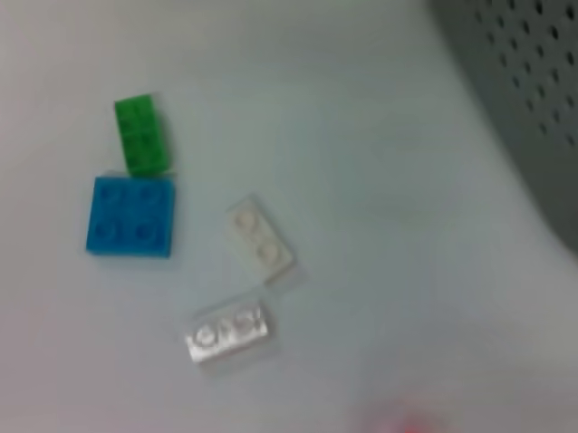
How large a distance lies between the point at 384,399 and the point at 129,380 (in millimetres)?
98

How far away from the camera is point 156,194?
0.733 ft

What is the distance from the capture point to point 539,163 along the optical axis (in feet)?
0.677

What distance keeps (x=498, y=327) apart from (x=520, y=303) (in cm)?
1.4

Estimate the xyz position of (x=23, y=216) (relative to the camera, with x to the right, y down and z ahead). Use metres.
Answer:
(-0.109, 0.000, 0.229)

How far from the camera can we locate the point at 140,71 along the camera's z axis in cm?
25.0

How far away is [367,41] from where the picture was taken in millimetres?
256

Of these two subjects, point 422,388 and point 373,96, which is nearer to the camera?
point 422,388

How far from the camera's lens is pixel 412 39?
0.838ft

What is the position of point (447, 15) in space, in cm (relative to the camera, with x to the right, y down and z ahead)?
(6.6, -8.3, 22.8)

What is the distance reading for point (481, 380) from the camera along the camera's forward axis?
21.3 cm

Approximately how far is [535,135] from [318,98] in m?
0.093

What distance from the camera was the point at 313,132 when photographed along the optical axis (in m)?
0.243

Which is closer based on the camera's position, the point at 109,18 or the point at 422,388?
the point at 422,388

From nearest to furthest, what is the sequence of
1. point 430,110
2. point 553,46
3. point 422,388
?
1. point 553,46
2. point 422,388
3. point 430,110

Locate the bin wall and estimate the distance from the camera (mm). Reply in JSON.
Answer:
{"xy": [525, 90], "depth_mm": 197}

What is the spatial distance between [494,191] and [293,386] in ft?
0.385

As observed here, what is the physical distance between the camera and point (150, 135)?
23.0cm
